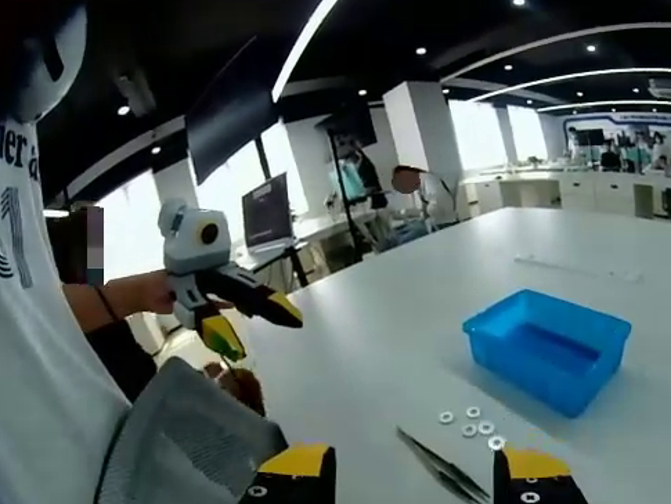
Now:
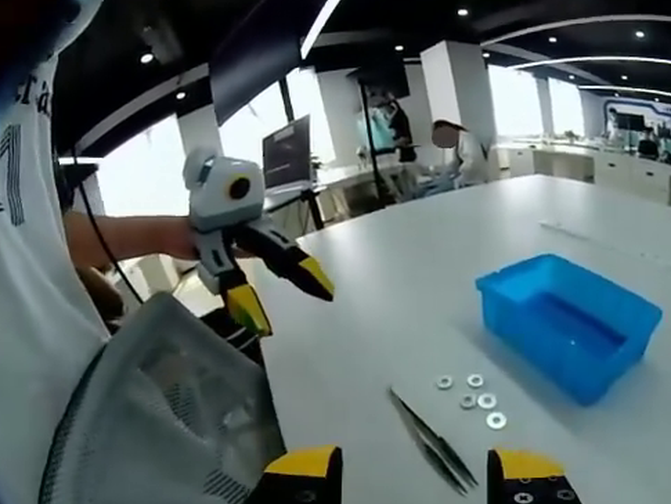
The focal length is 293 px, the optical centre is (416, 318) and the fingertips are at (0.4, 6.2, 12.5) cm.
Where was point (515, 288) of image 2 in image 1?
[497, 325]
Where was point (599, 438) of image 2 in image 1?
[591, 446]
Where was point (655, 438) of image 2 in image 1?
[641, 434]
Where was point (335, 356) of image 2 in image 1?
[342, 406]
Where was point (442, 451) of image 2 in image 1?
[454, 475]
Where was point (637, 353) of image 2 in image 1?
[613, 365]
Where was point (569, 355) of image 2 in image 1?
[552, 376]
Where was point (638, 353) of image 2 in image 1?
[614, 365]
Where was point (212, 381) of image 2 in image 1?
[232, 440]
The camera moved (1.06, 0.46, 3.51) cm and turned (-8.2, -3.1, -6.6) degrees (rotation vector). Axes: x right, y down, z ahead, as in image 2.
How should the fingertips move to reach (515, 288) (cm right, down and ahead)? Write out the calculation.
Same point in image 1: (497, 325)
Lens distortion: small
Corrected for the turn = (497, 325) rotated by (8.2, 3.1, 6.6) degrees = (516, 293)
Parallax in y = 293 − 288 = 5 px, too small to triangulate
Depth ≈ 32.3 cm
Right of the camera ≈ 11.3 cm
Down from the camera ≈ -3.4 cm
From the fingertips = (right, down, depth) − fingertips = (11.3, -3.4, 32.3) − (0.4, 6.2, 12.5) = (10.9, -9.6, 19.8) cm
Would the fingertips close on that exact spot? no
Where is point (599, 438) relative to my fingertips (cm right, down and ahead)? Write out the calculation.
Same point in image 1: (591, 446)
Lens distortion: too large to triangulate
Depth ≈ 18.1 cm
Right of the camera ≈ 14.2 cm
Down from the camera ≈ 9.3 cm
From the fingertips = (right, down, depth) − fingertips = (14.2, 9.3, 18.1) − (0.4, 6.2, 12.5) = (13.8, 3.1, 5.6) cm
Would the fingertips close on that exact spot? no
